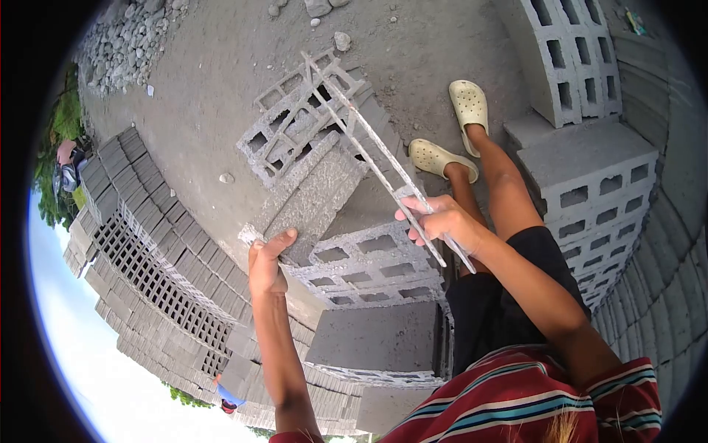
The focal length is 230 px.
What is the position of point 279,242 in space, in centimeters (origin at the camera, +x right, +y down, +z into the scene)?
(-12.8, 2.1, 27.2)

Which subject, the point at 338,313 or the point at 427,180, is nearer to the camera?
the point at 338,313

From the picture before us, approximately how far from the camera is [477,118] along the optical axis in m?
0.596

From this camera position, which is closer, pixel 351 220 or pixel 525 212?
pixel 525 212

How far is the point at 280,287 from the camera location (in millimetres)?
282

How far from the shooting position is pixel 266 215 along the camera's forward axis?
0.270 metres

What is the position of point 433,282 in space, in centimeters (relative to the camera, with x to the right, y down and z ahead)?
(13.1, 13.3, 51.9)

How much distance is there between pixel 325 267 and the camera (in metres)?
0.547

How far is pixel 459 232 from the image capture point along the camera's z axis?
0.795 feet

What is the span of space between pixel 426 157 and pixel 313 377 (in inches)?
122.71

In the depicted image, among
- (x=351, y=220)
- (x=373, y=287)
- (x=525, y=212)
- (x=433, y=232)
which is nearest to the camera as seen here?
(x=433, y=232)

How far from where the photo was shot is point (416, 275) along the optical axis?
20.24 inches

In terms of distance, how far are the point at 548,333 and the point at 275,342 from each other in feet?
1.254

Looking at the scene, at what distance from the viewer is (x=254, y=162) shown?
615 millimetres

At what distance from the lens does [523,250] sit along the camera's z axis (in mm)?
328

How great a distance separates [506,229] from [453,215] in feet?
0.580

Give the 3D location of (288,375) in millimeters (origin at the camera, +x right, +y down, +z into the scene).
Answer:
(-135, 223, 266)

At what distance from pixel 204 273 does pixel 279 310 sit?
188.1 centimetres

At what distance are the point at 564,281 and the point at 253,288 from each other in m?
0.472

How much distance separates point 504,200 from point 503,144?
48.6 centimetres

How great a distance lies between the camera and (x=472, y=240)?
0.815 feet

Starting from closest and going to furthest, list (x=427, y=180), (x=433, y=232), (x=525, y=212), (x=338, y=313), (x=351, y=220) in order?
(x=433, y=232) < (x=525, y=212) < (x=351, y=220) < (x=338, y=313) < (x=427, y=180)
